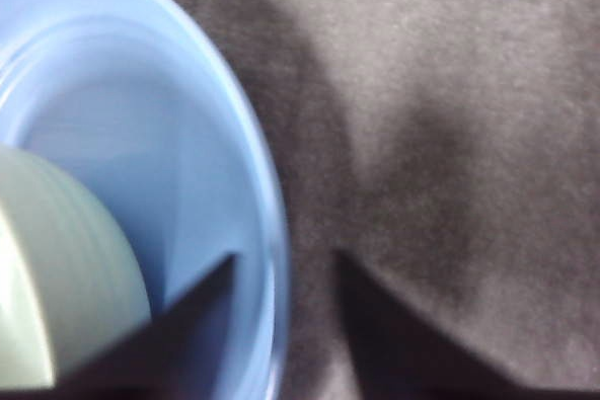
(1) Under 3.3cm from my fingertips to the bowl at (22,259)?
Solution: No
